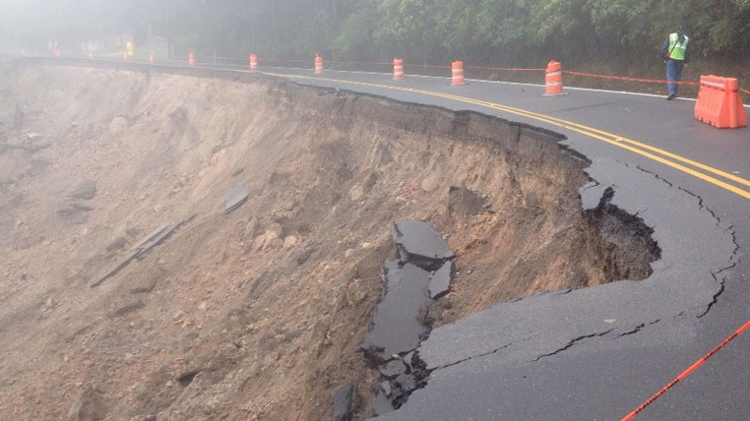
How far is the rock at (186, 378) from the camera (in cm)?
1004.7
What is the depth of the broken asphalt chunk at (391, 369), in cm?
541.6
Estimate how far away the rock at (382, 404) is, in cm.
493.0
